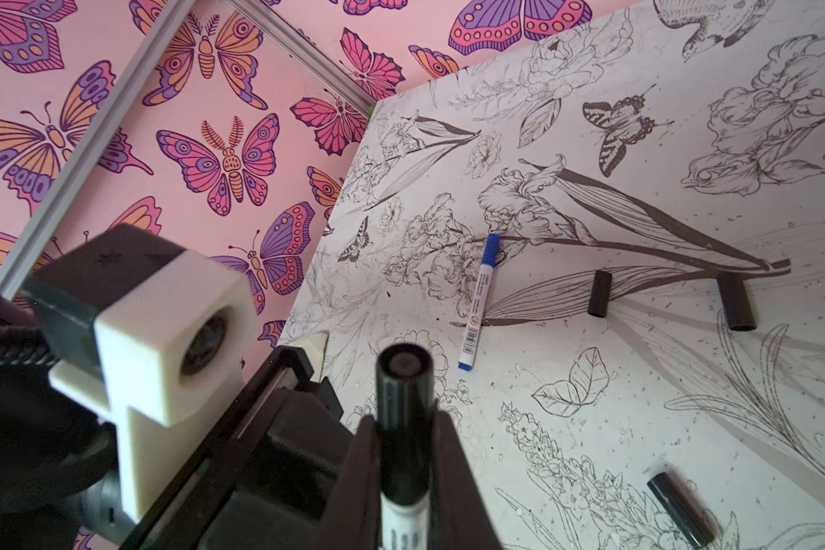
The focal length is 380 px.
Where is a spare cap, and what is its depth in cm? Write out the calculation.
Location: (598, 292)
Endpoints: (595, 316), (604, 270)
Span in the image = √((604 - 595)² + (316 - 270)²) = 47 px
Actual span ≈ 3.6 cm
Distance from the camera = focal length · actual span / span in the image = 380 · 3.6 / 47 = 29.1 cm
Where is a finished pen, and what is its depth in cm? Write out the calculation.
Location: (475, 312)
Endpoints: (463, 370), (494, 234)
Span in the image = √((494 - 463)² + (370 - 234)²) = 139 px
Actual span ≈ 13.7 cm
Distance from the camera = focal length · actual span / span in the image = 380 · 13.7 / 139 = 37.5 cm
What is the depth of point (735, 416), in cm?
22.7
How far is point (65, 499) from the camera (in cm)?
15.6
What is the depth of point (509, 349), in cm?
35.3
